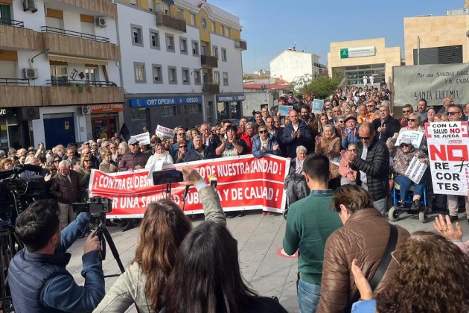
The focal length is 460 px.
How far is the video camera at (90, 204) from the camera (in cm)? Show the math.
Edge pixels: (72, 205), (111, 205)
Real size ≈ 32.5 cm
Size in the image = 111 − 72 = 39 px
Depth = focal length × real size / size in the image = 460 × 32.5 / 39 = 383.3 cm
